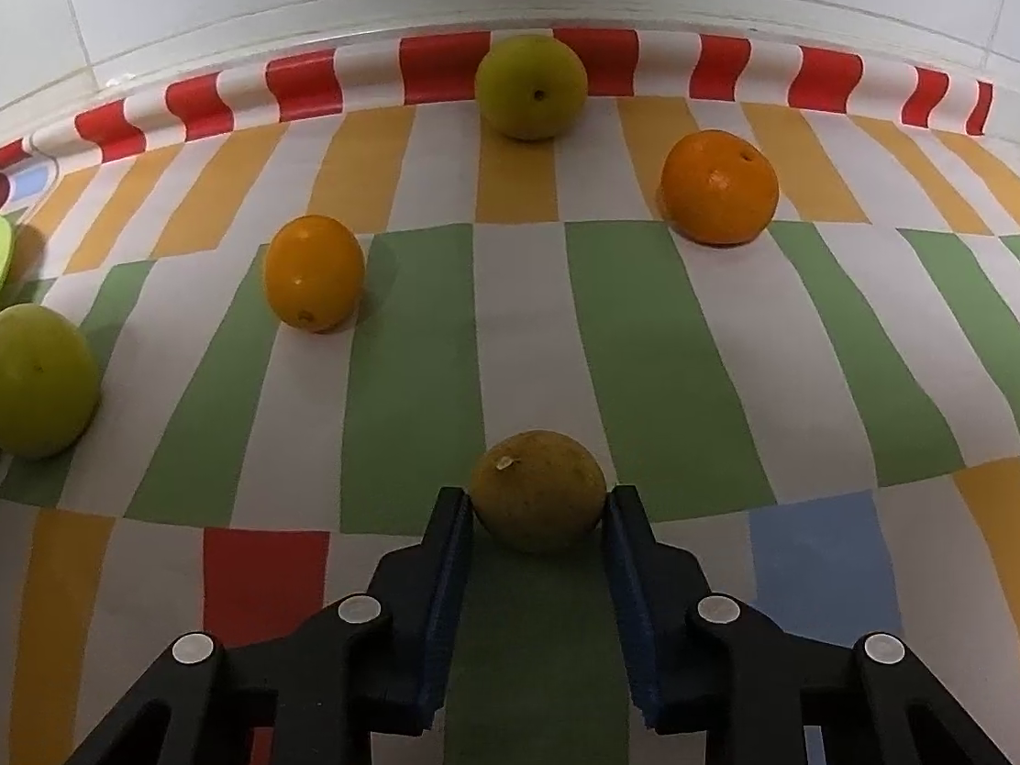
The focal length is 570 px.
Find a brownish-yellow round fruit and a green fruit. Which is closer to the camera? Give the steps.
Brownish-yellow round fruit: at (536, 487), depth ≈ 10.8 cm
Green fruit: at (530, 85), depth ≈ 21.5 cm
Depths: 10.8 < 21.5
Closer: brownish-yellow round fruit
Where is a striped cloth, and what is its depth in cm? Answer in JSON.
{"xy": [918, 413], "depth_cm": 14.6}
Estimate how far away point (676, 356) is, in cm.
16.2
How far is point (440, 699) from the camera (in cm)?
7.2
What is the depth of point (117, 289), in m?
0.19
